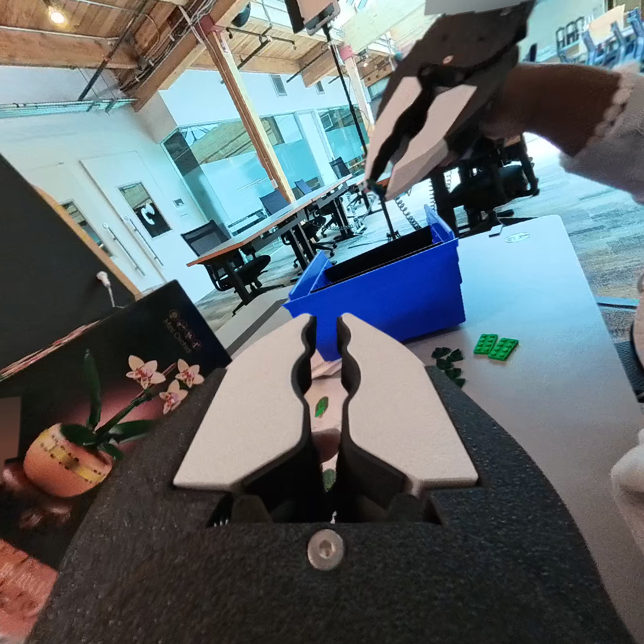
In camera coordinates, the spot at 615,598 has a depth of 13 centimetres.
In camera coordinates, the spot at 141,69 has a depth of 457 centimetres.
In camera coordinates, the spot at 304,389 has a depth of 10 centimetres.
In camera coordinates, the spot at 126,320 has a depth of 30 centimetres.
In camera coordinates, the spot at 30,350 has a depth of 33 centimetres.
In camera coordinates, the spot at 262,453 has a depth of 7 centimetres.
